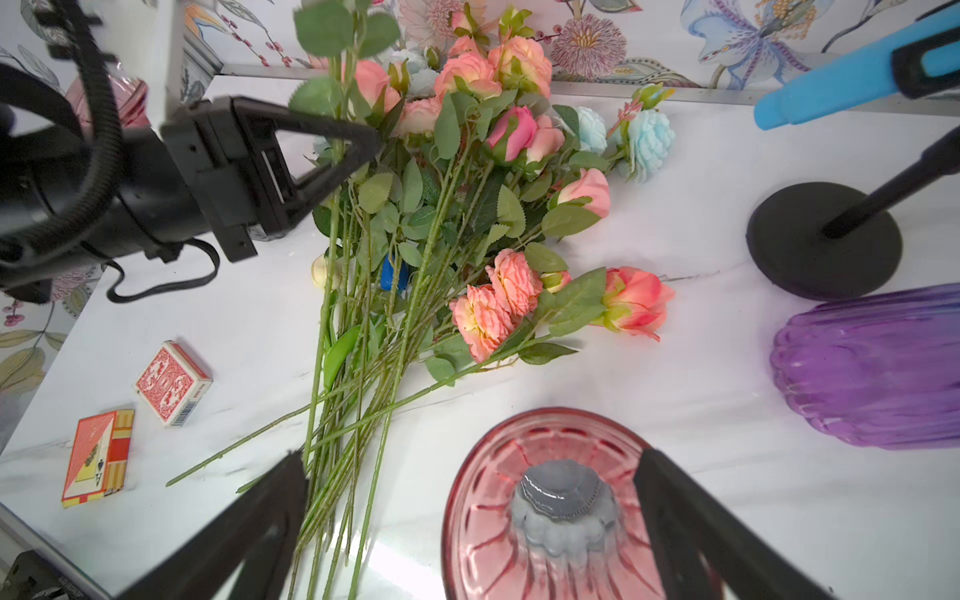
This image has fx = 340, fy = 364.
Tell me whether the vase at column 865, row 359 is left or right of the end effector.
For the vase at column 865, row 359, it's right.
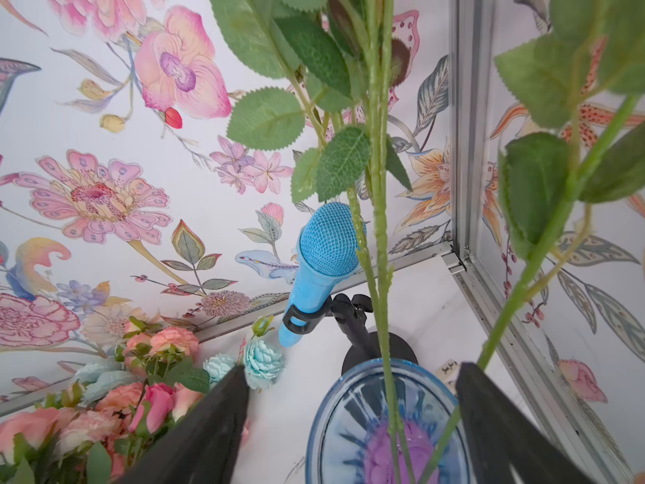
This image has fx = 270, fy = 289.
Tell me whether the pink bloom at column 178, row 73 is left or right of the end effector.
For the pink bloom at column 178, row 73, it's left.
